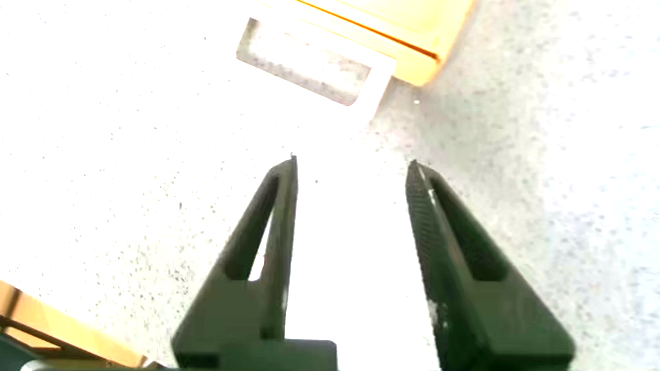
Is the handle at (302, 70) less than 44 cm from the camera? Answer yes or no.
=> Yes.
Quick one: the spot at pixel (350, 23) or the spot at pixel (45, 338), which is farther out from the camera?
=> Between the spot at pixel (350, 23) and the spot at pixel (45, 338), the one that lies farther from the camera is the spot at pixel (45, 338).
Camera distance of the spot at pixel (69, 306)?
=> Relative to the camera, the spot at pixel (69, 306) sits at a depth of 35.2 cm.
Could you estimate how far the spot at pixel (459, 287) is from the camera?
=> The camera is separated from the spot at pixel (459, 287) by 8.8 cm.
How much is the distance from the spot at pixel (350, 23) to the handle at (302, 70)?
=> The 3D distance between the spot at pixel (350, 23) and the handle at (302, 70) comes to 8.9 cm.
